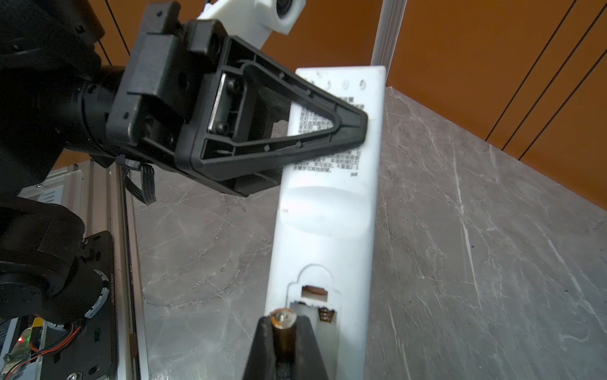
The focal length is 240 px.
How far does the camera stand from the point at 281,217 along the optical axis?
0.397ft

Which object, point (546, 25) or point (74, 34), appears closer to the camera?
point (74, 34)

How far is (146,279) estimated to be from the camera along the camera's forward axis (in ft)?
1.077

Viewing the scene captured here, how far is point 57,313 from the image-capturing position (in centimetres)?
25.2

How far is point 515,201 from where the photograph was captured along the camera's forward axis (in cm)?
44.1

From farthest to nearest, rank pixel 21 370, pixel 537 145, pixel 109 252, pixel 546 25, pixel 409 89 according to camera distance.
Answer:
pixel 409 89 > pixel 537 145 > pixel 546 25 > pixel 109 252 > pixel 21 370

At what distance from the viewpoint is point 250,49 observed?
0.118 metres

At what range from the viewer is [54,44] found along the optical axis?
0.111 metres

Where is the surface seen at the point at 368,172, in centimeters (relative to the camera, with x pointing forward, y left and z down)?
(11.7, -3.1, -0.8)

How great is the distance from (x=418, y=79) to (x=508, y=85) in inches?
8.18

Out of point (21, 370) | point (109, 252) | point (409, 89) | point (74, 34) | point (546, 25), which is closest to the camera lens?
point (74, 34)

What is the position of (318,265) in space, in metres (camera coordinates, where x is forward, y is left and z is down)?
(0.112, -0.006, 0.032)

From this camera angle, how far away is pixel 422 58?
0.639 m

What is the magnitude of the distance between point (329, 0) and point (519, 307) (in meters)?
0.633

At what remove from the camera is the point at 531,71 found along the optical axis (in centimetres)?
47.5

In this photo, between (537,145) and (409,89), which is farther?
(409,89)

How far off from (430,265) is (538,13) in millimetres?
456

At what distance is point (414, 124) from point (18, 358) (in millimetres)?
752

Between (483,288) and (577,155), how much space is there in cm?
33.4

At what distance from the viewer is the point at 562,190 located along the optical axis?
0.463 meters

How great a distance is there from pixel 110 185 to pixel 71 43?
1.364ft

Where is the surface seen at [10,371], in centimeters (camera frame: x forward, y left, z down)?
(24.9, 32.3, 18.8)

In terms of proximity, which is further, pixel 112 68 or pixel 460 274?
pixel 460 274
